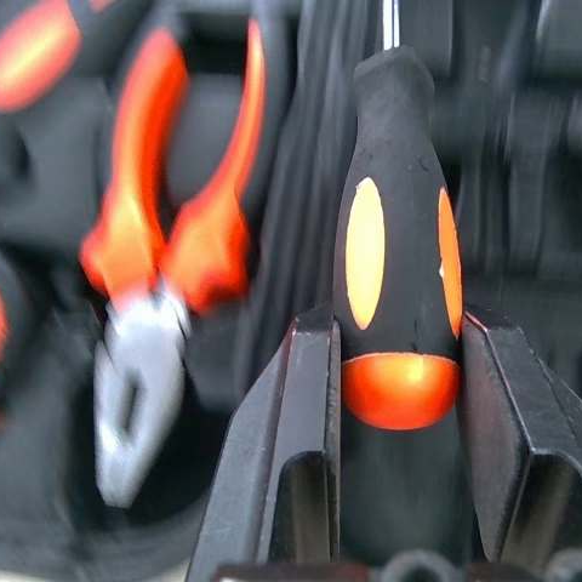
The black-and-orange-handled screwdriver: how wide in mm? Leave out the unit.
24
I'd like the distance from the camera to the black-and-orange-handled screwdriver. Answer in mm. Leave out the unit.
85
